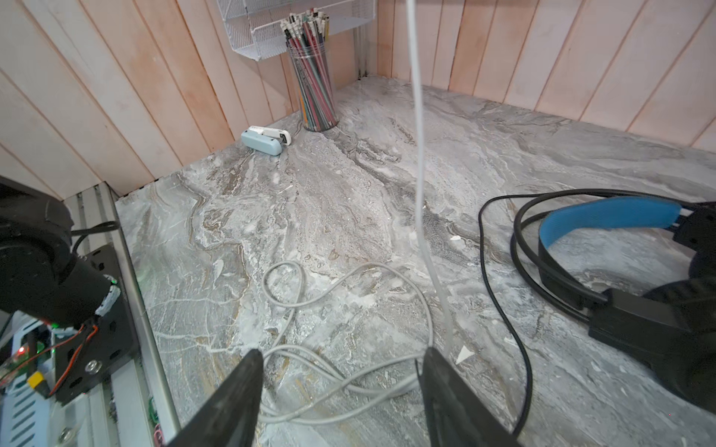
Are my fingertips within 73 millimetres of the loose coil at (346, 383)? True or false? false
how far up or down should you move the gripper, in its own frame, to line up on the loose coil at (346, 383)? 137 millimetres down
